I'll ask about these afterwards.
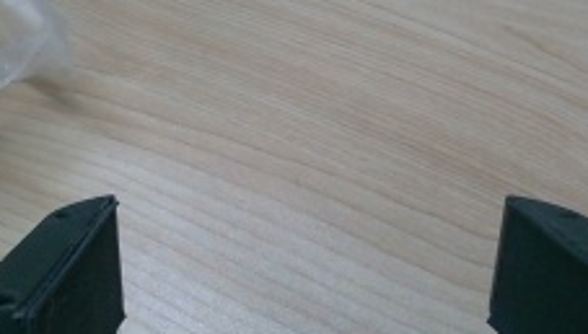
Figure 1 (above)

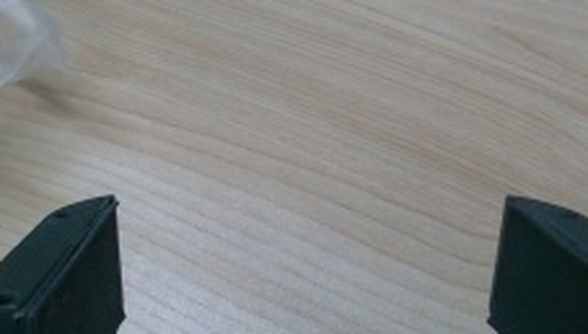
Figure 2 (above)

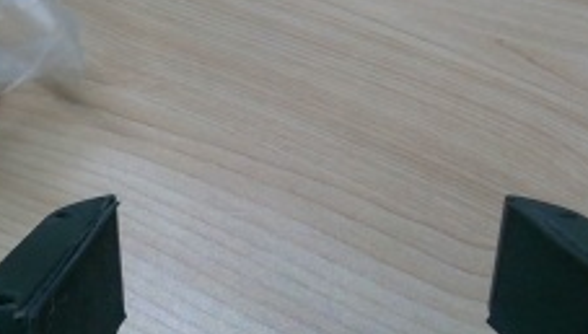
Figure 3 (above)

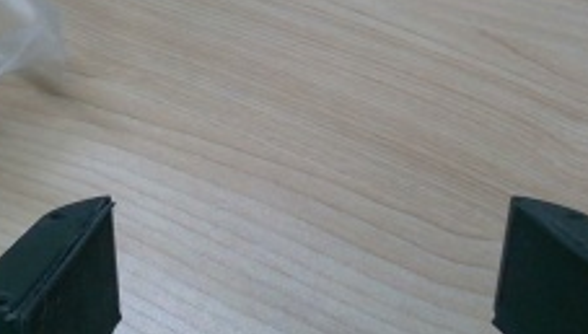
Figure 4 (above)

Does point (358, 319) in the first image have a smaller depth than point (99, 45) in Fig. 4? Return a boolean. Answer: True
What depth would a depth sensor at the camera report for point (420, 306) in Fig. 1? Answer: Approx. 16.1cm.
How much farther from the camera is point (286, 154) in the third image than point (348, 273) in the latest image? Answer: 3.2cm.
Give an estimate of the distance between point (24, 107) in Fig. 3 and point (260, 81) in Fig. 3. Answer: Approx. 9.5cm.
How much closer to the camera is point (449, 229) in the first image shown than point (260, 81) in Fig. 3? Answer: 5.1cm.
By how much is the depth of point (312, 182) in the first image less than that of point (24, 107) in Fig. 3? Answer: 3.4cm.
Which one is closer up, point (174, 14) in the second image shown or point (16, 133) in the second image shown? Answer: Point (16, 133) in the second image shown.
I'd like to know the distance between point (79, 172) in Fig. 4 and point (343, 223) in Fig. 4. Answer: Approx. 9.4cm.
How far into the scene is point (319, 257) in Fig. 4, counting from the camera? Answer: Approx. 17.4cm.
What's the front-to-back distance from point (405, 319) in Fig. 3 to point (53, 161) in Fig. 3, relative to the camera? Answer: Approx. 4.0cm.
